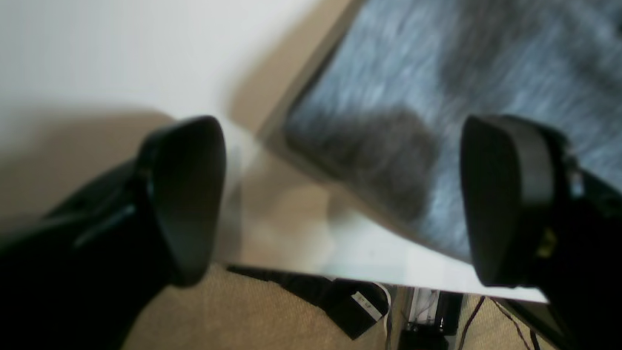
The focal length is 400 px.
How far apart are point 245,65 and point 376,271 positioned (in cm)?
8.3

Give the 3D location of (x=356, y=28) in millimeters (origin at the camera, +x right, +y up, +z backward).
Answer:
(15, 47, -128)

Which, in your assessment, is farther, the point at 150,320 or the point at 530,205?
the point at 150,320

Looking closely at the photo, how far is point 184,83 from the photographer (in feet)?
0.436

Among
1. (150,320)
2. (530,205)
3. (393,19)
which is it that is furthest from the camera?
(150,320)

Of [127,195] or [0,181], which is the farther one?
[0,181]

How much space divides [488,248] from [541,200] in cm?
1.8

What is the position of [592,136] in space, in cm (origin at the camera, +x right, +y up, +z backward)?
(10.5, 1.4, -14.0)

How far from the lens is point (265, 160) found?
0.447 feet

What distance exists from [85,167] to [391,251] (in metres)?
0.105

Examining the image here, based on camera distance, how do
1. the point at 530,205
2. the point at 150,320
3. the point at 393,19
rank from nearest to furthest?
the point at 530,205 → the point at 393,19 → the point at 150,320

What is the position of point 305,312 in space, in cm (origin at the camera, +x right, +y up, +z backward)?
(-0.9, -32.1, -95.6)

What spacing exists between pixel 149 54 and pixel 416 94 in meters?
0.088

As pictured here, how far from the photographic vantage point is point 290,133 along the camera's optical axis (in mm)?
133

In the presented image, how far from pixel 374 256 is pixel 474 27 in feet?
0.286

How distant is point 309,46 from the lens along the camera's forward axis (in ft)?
0.432

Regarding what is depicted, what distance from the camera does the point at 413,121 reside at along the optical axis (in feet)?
0.448

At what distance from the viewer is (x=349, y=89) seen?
13.1 cm

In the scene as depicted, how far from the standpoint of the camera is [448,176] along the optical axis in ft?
0.449

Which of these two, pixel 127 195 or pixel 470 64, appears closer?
pixel 127 195

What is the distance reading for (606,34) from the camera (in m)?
0.129

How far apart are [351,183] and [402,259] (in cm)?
3.4

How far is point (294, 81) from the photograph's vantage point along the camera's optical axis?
0.133m
